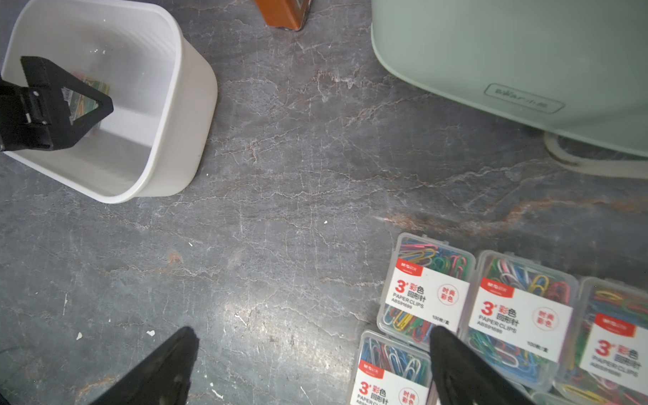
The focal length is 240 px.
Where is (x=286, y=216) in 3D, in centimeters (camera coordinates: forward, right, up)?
(22.5, -3.6, -1.2)

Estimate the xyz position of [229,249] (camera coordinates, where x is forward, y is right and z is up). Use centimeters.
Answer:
(23.8, -9.7, -4.4)

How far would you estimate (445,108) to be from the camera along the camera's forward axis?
0.643 ft

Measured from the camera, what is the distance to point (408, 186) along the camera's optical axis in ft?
0.66

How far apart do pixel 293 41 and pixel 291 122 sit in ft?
0.25

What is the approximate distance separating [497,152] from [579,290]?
0.09 metres

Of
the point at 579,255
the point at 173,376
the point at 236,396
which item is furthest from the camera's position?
the point at 236,396

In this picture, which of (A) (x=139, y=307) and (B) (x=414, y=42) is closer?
(B) (x=414, y=42)

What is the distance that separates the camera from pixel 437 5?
12.0cm

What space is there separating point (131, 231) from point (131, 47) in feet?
0.67

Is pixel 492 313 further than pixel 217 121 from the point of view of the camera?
No

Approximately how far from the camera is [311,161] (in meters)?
0.22

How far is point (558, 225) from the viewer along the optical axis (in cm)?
17.5

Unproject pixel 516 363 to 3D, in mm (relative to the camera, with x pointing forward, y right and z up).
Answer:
(157, 121, -94)

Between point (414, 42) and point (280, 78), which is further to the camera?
point (280, 78)

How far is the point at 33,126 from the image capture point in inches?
7.36

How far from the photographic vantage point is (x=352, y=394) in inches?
7.07

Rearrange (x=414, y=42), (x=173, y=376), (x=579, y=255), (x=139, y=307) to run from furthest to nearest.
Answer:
(x=139, y=307) → (x=579, y=255) → (x=414, y=42) → (x=173, y=376)

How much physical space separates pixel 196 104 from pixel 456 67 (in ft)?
0.69

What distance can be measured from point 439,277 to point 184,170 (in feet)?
0.78

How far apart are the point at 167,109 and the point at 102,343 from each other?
281mm

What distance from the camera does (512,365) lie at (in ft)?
0.52

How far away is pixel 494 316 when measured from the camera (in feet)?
0.52
